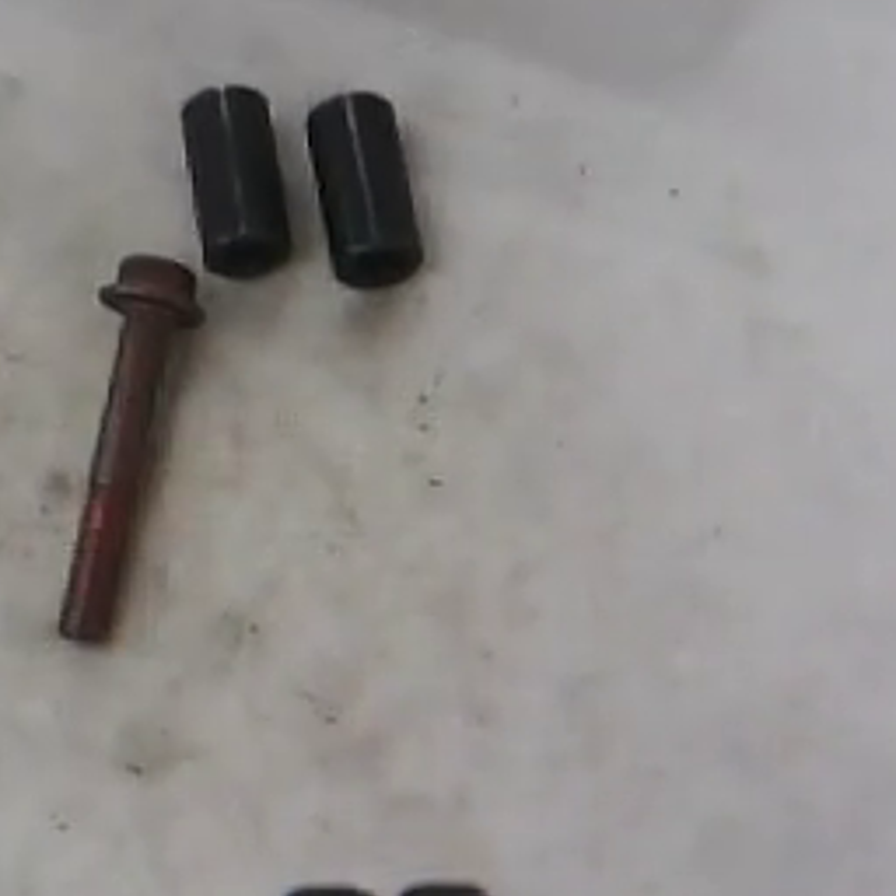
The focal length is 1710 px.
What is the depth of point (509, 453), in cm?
32.1
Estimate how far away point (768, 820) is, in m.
0.295
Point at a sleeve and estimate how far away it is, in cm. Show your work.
Position in the image: (239, 183)
Edge pixels: (221, 90), (252, 277)
Apparent span = sqrt((252 - 221)^2 + (277 - 90)^2) = 190 px
Real span: about 3.6 cm
Distance = focal length * real span / apparent span = 1710 * 3.6 / 190 = 32.4 cm
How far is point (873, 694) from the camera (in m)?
0.298
